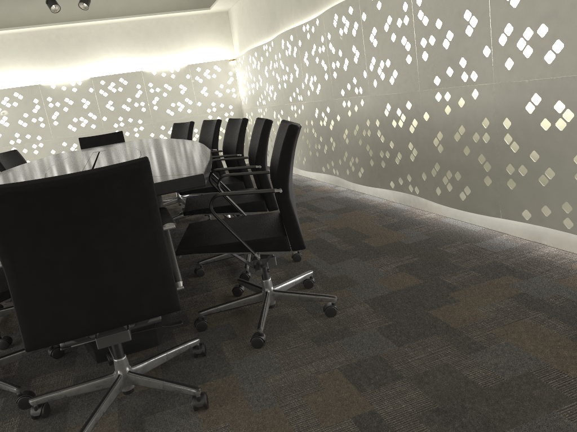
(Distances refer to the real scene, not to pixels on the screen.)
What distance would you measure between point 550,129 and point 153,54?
5.42 m

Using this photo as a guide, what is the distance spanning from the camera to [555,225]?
2178 mm

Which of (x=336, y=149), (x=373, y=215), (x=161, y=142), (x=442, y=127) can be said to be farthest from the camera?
(x=336, y=149)

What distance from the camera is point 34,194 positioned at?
1.20m

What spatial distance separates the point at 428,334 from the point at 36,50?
5.97 meters

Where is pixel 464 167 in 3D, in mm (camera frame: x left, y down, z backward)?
(-925, -253, -2625)

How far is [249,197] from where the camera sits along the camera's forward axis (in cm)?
253

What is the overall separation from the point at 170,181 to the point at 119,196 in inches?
10.6

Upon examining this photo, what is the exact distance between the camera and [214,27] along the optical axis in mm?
6561

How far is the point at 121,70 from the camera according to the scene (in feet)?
20.6

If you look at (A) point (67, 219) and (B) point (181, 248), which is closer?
(A) point (67, 219)

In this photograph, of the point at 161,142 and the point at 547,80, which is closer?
the point at 547,80

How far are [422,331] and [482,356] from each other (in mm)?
243

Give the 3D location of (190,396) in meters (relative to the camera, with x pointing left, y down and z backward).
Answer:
(0.30, 0.56, -1.55)

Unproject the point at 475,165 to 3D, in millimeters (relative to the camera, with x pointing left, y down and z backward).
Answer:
(-951, -257, -2545)

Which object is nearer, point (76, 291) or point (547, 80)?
point (76, 291)

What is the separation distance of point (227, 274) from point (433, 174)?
1.39 metres

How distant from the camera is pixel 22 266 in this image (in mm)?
1282

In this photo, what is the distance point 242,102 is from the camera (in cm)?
685

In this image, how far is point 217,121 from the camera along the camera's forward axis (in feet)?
12.1

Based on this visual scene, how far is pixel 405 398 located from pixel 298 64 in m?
3.65

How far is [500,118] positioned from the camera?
2314mm

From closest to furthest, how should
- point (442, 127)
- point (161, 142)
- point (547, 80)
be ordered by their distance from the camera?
point (547, 80) → point (442, 127) → point (161, 142)
